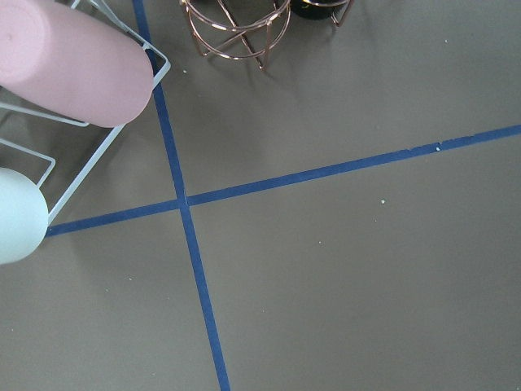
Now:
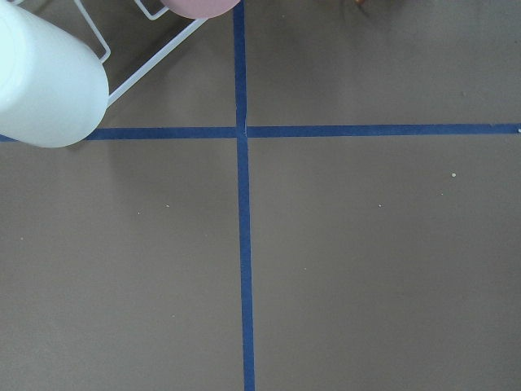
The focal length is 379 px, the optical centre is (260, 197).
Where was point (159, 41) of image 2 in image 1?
[96, 139]
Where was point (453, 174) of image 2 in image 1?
[383, 201]
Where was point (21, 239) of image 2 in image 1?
[12, 330]
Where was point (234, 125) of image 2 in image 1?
[175, 197]
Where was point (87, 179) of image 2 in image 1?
[58, 269]
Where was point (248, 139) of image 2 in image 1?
[190, 207]
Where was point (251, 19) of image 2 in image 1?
[171, 103]
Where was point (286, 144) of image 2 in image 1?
[224, 205]
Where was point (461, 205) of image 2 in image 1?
[395, 228]
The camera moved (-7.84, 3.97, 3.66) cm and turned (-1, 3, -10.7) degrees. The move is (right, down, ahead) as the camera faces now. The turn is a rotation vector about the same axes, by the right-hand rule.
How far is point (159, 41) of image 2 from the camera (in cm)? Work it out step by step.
Same point in image 1: (96, 139)
Lens distortion: small
With the camera's turn undone = (96, 139) rotated by (1, -3, 10.7) degrees = (86, 99)
Disparity in x = 86 − 159 = -73 px
Pixels from centre = 86 − 260 = -174 px
Depth = (focal length × move right − pixels from centre × move ahead) ÷ disparity = (379 × (-7.84) − (-174) × 3.66) ÷ (-73) = (-2971.36 − (-636.84)) ÷ (-73) = -2334.52 ÷ (-73) = 32.0 cm
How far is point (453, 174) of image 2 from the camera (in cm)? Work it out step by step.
Same point in image 1: (383, 201)
Lens distortion: small
With the camera's turn undone = (383, 201) rotated by (1, -3, 10.7) degrees = (359, 215)
Disparity in x = 359 − 453 = -94 px
Pixels from centre = 359 − 260 = 99 px
Depth = (focal length × move right − pixels from centre × move ahead) ÷ disparity = (379 × (-7.84) − 99 × 3.66) ÷ (-94) = (-2971.36 − 362.34) ÷ (-94) = -3333.7 ÷ (-94) = 35.5 cm
